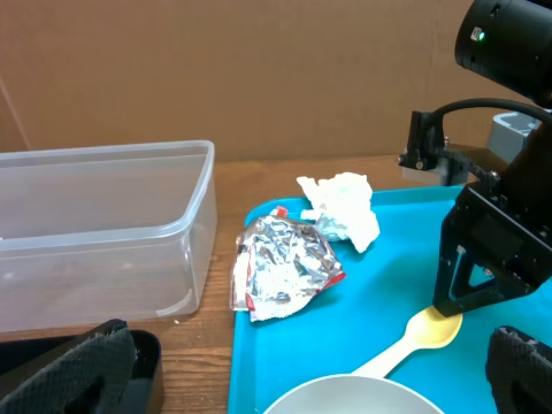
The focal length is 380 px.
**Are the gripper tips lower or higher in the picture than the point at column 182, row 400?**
Higher

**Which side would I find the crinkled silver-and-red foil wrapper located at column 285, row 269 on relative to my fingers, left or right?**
Left!

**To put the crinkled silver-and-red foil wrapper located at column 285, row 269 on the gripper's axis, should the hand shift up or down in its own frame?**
Down

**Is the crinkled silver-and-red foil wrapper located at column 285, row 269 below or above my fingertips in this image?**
Above

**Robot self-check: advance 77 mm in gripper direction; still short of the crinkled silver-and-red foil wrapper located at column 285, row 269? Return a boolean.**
True

